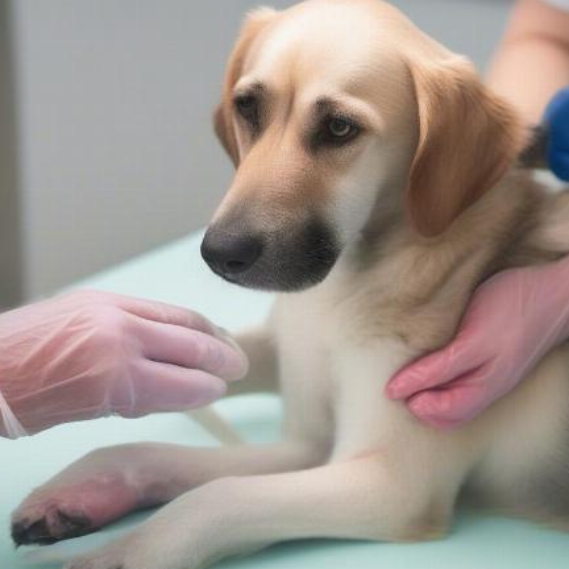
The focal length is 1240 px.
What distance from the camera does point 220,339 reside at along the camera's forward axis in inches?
37.3

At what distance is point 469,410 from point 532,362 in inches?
2.9

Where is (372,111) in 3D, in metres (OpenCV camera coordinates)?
(0.06, -0.13, 0.92)

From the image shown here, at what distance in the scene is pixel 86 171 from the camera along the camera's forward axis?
229 centimetres

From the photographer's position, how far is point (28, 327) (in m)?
0.85

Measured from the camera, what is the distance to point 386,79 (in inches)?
36.2

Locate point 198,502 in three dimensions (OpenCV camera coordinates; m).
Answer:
(-0.06, 0.15, 0.88)

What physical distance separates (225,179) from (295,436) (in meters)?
1.18

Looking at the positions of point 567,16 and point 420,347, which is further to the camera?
point 567,16

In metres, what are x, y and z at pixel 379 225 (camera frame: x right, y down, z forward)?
(0.08, -0.05, 0.98)

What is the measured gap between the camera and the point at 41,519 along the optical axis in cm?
90

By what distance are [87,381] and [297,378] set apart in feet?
0.80

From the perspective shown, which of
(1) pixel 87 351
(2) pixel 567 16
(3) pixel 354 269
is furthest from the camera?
(2) pixel 567 16

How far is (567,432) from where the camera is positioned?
992 mm

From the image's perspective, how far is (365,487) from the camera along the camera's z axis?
3.01ft

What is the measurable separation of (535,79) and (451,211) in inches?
15.8

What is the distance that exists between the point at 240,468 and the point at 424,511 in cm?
17

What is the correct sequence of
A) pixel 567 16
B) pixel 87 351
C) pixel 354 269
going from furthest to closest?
pixel 567 16 > pixel 354 269 > pixel 87 351

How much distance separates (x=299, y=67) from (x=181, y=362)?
23 cm

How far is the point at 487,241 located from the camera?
998 mm

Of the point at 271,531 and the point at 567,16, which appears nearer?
the point at 271,531

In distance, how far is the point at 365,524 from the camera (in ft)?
3.03
